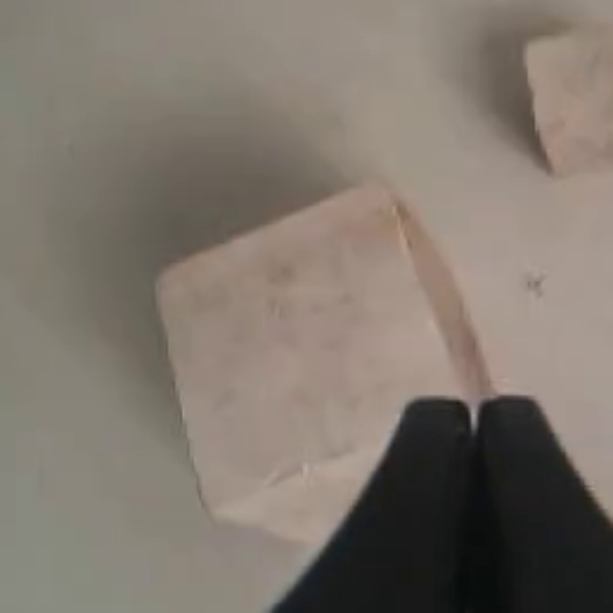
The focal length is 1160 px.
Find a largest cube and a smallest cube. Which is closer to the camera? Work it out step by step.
Largest cube: pixel (308, 384), depth ≈ 32.7 cm
Smallest cube: pixel (590, 100), depth ≈ 40.2 cm
Depths: 32.7 < 40.2
Closer: largest cube
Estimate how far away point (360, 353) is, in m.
0.327
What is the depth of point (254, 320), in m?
0.339
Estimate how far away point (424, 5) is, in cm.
48.5
